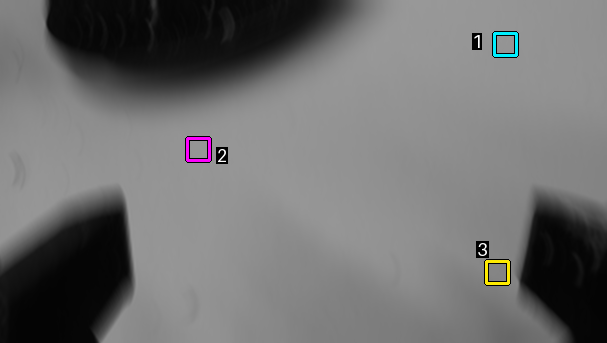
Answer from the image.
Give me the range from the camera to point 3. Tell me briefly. Close to 12.1cm.
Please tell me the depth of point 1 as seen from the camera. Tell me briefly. I'd say 17.5cm.
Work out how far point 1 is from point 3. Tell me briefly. 10.5cm
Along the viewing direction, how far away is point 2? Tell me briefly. Somewhere near 17.5cm.
